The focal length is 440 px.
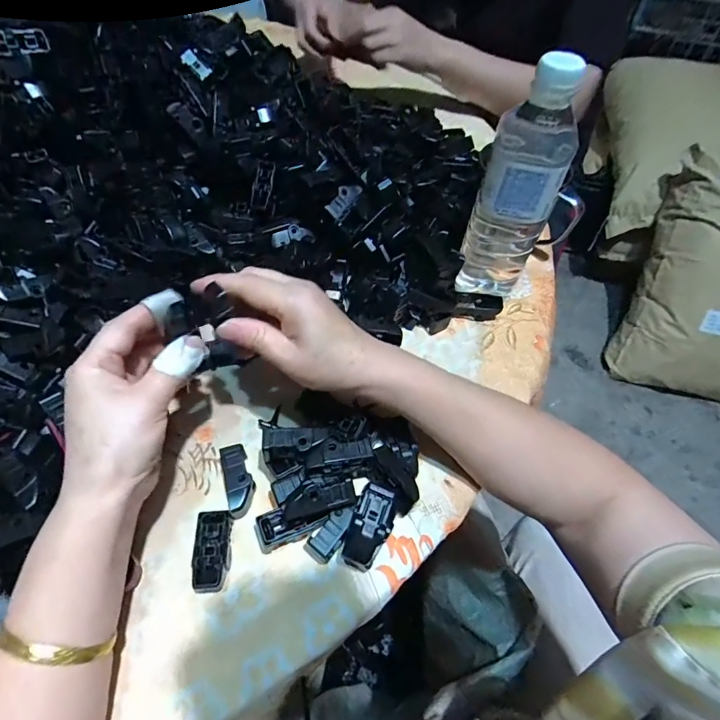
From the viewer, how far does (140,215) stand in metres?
0.402

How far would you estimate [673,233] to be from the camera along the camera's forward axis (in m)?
1.296

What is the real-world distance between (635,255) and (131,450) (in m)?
1.708

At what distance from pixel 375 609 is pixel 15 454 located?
271mm

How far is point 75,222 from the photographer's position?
15.19 inches

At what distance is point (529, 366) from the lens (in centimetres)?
40.8

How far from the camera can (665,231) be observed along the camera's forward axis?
1.323m

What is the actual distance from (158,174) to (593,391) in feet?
4.376

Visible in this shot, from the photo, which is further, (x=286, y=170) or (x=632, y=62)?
(x=632, y=62)

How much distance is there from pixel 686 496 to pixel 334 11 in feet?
4.619

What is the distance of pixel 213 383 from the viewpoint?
383 millimetres

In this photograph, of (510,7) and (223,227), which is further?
(510,7)

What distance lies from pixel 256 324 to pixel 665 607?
293mm

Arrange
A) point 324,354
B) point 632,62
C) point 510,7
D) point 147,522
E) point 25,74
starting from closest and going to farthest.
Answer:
point 324,354 → point 147,522 → point 25,74 → point 510,7 → point 632,62

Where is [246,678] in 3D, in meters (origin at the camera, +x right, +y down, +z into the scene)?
(-0.069, 0.193, 0.265)

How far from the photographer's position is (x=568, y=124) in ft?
1.065

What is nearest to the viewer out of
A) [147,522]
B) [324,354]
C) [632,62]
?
[324,354]

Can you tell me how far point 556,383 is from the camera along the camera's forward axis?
53.05 inches

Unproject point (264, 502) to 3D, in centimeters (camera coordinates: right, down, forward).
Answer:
(-7.2, 10.7, 33.0)

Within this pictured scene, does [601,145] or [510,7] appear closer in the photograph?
[510,7]

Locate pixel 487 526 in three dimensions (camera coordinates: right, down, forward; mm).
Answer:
(165, 216, 567)

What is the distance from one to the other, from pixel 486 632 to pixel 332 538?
37.1 cm

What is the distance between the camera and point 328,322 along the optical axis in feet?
0.912
